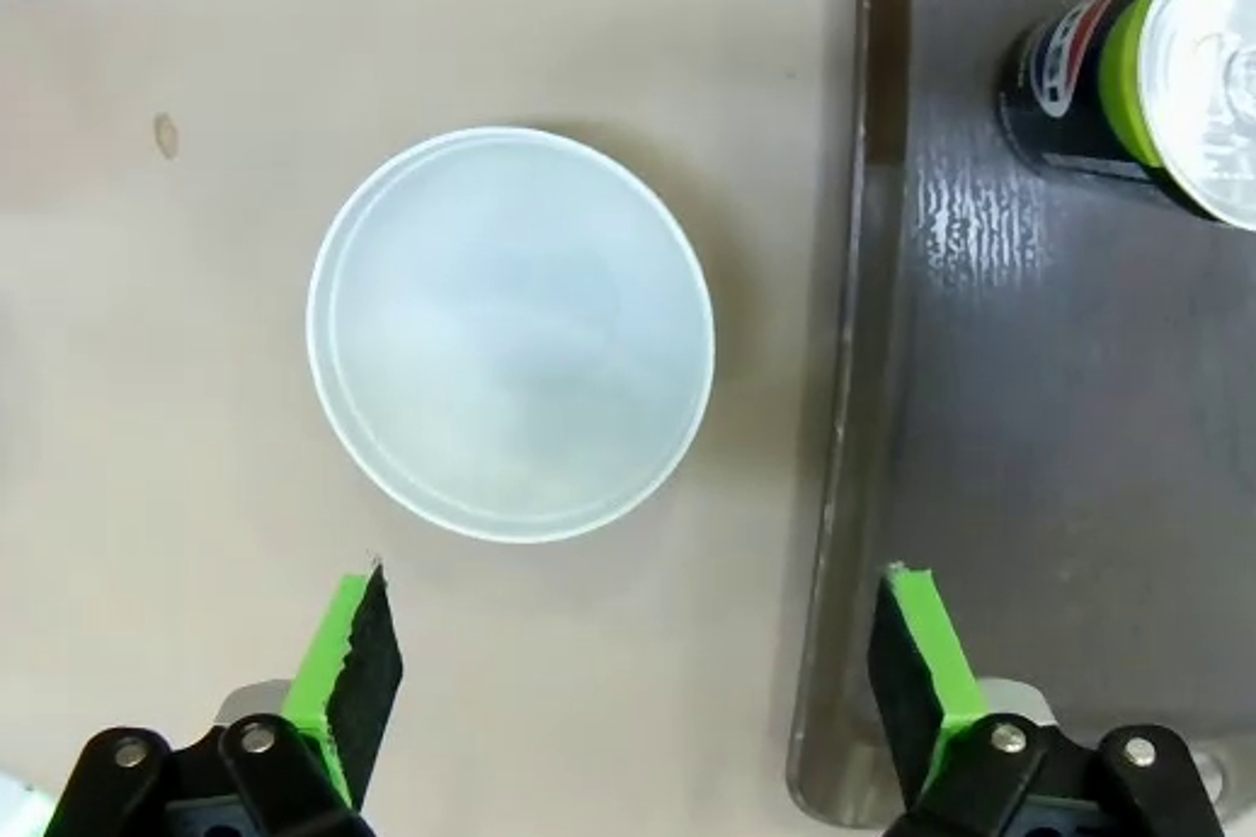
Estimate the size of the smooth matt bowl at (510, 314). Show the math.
Physical size ≈ 11.2 cm
Edge pixels: (511, 129), (511, 539)
Apparent size = 539 - 129 = 410 px
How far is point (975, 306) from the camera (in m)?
0.25
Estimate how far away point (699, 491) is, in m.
0.28
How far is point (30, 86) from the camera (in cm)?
29.1
